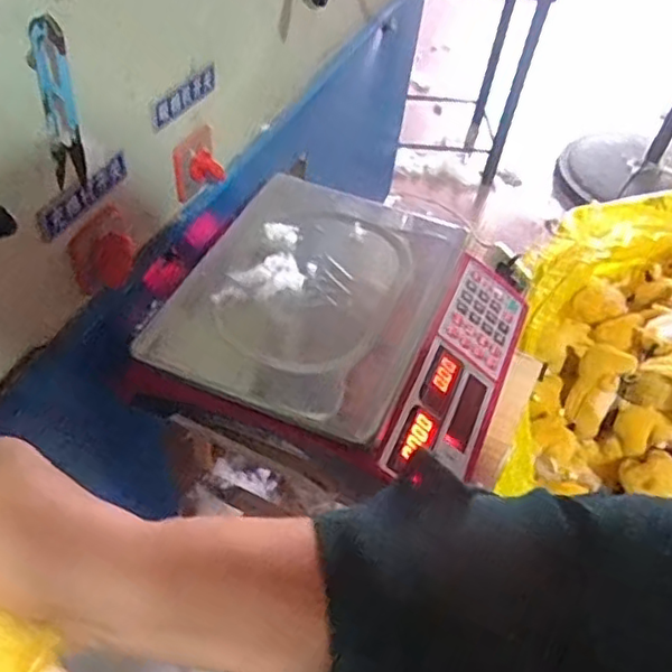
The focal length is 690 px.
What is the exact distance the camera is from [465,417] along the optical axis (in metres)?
0.64

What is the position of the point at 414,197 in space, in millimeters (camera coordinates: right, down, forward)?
(185, -323, 1622)

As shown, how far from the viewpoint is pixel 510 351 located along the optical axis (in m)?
0.71

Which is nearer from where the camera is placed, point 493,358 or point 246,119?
point 493,358

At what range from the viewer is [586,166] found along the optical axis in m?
1.72

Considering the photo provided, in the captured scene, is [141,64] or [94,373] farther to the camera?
[94,373]

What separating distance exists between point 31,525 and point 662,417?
102.1 cm

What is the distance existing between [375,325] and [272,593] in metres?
0.40

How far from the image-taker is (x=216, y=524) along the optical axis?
0.896ft

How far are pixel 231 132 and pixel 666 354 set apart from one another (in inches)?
30.21

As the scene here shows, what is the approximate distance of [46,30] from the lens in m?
0.43

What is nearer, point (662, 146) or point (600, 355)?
point (600, 355)

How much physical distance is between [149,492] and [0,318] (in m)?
0.33

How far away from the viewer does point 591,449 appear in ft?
3.67

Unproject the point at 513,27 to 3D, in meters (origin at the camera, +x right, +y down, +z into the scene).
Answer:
(0.378, -0.658, 1.483)

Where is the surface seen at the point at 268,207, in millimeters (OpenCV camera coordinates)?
(-68, -128, 693)

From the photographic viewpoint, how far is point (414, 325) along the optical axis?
65.8cm

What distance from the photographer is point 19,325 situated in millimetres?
535

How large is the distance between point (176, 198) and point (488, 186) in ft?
3.88

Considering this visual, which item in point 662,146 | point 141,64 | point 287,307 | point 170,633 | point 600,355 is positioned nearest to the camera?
point 170,633

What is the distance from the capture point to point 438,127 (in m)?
1.82

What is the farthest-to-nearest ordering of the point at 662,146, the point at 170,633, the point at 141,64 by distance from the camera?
1. the point at 662,146
2. the point at 141,64
3. the point at 170,633

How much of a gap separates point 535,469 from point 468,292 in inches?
16.12
